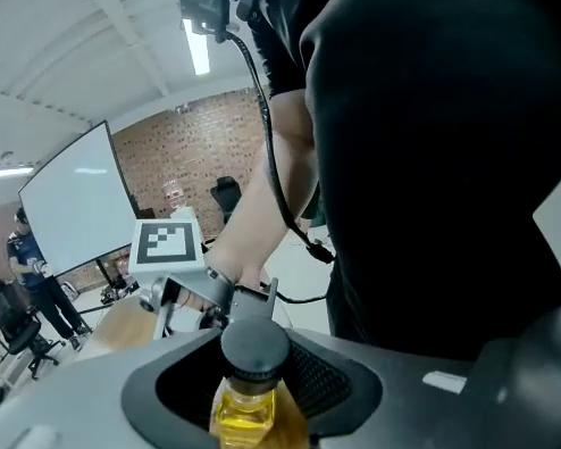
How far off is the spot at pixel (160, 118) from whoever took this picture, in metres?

2.167

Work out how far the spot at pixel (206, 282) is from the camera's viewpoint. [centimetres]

13.3

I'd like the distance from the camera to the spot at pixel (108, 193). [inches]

34.1

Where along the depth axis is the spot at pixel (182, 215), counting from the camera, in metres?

2.309

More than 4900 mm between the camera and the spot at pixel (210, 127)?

No

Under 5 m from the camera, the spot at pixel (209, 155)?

Yes

